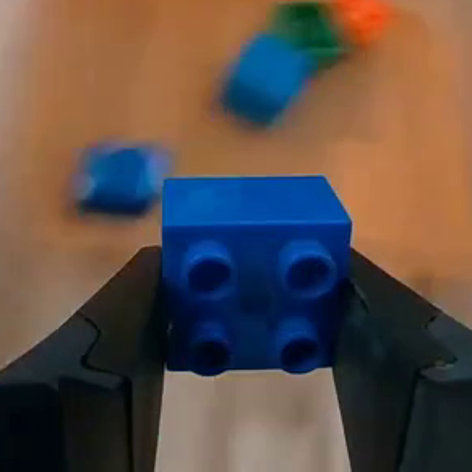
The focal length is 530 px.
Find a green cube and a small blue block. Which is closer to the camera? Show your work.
Green cube: at (302, 25), depth: about 28.9 cm
Small blue block: at (273, 68), depth: about 25.6 cm
Depths: 25.6 < 28.9
Closer: small blue block
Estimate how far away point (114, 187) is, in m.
0.208
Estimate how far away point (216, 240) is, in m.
0.086
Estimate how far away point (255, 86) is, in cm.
25.6
